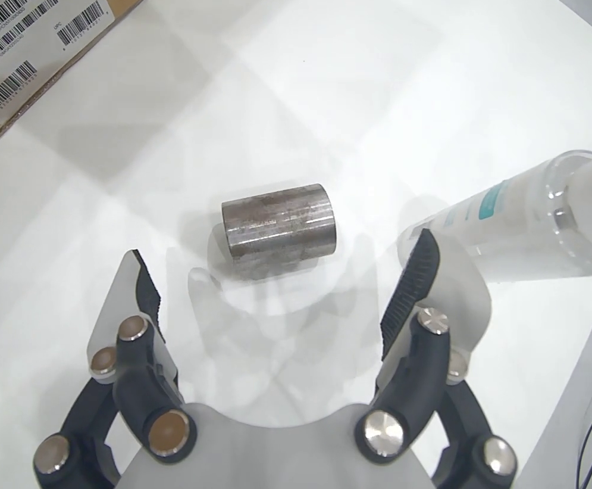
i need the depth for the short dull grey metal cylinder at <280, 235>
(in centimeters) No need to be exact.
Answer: 11cm
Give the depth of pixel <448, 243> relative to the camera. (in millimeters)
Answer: 92mm
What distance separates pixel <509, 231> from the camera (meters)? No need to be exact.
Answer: 0.09m
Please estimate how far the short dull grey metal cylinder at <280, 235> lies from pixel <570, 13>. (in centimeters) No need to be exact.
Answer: 31cm
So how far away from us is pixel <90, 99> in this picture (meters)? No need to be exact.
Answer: 0.16m
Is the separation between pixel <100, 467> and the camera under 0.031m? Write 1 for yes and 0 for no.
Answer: 0
